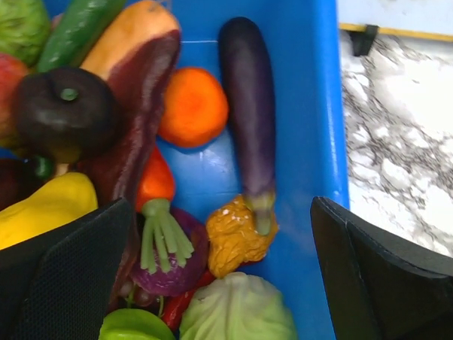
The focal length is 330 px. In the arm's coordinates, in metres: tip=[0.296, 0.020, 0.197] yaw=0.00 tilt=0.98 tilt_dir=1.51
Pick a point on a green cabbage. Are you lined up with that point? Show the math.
Green cabbage: pixel (236, 311)
Going straight down, the gripper lands at: (210, 199)
Gap right in the picture: about 0.019 m
Gap up in the picture: about -0.085 m
Picture right, in the arm's axes = (cos(yaw), sin(yaw)) = (cos(0.00), sin(0.00)) = (1.000, 0.000)
Picture up, in the arm's axes = (-sin(yaw), cos(yaw)) = (0.000, 1.000)
Move = gap right * picture right + gap up * picture up = 0.019 * (1.000, 0.000) + (-0.085) * (0.000, 1.000) = (0.019, -0.085) m
Goal = tip + move = (0.296, 0.020) + (0.019, -0.085) = (0.315, -0.065) m
Length of the move = sqrt(0.019^2 + (-0.085)^2) = 0.087 m
Lined up (within 0.02 m)? 0.087 >= 0.02, so no
